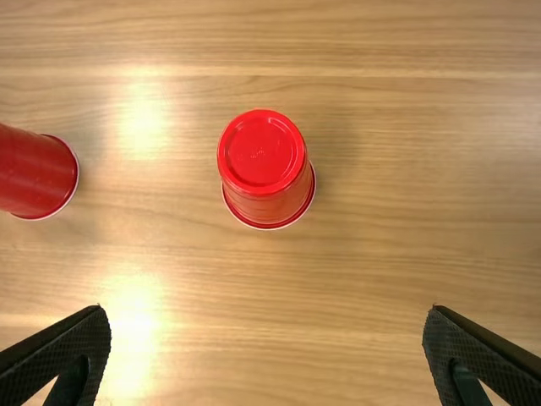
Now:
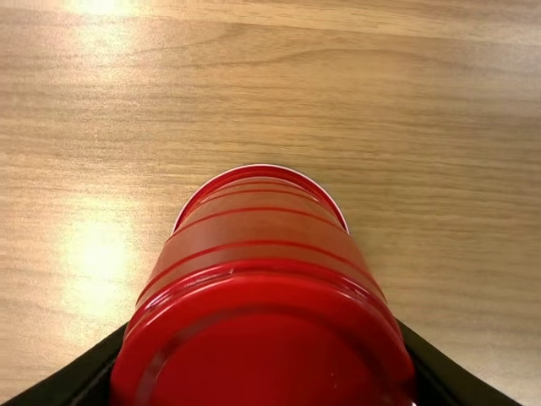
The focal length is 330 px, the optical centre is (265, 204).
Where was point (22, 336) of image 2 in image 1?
[144, 228]
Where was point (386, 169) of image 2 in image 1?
[329, 135]
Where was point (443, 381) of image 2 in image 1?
on the gripper
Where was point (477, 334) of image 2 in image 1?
[389, 221]
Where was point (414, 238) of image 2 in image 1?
[347, 169]
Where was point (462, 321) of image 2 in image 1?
[380, 213]
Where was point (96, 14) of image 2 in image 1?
[192, 75]
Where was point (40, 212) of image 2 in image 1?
[160, 163]
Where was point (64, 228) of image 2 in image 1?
[171, 171]
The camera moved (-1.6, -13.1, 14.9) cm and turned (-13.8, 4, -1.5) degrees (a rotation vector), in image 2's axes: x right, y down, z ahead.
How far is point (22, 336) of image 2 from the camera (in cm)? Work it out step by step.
In image 1: (144, 228)
Lens distortion: small
Corrected for the turn = (144, 228) rotated by (13.8, -4, 1.5) degrees = (116, 144)
Shift in y = 144 - 336 = -192 px
Pixels from centre = 144 - 204 = -60 px
Depth = (focal length * move down - pixels from centre * move ahead) / shift = (330 * (-13.1) - (-60) * 14.9) / (-192) = (-4323 - (-894)) / (-192) = -3429 / (-192) = 17.9 cm
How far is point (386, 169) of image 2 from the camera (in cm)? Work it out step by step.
In image 1: (329, 135)
Lens distortion: small
Corrected for the turn = (329, 135) rotated by (13.8, -4, 1.5) degrees = (313, 49)
Shift in y = 49 - 169 = -120 px
Pixels from centre = 49 - 204 = -155 px
Depth = (focal length * move down - pixels from centre * move ahead) / shift = (330 * (-13.1) - (-155) * 14.9) / (-120) = (-4323 - (-2309.5)) / (-120) = -2013.5 / (-120) = 16.8 cm
